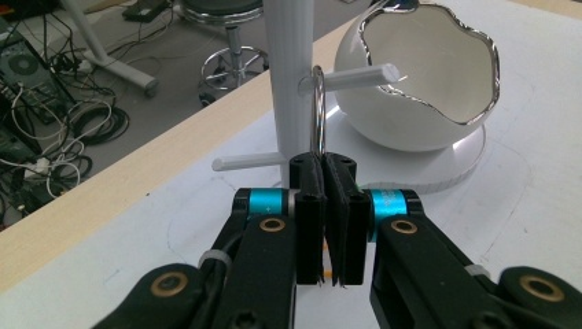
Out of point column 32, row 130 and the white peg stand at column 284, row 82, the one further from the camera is point column 32, row 130.
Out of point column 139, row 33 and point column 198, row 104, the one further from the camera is point column 139, row 33.
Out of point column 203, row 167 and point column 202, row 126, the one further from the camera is point column 202, row 126.
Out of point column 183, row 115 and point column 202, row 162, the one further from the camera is point column 183, row 115.
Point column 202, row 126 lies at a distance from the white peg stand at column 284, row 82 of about 9 inches.
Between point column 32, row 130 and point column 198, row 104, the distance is 28 inches.
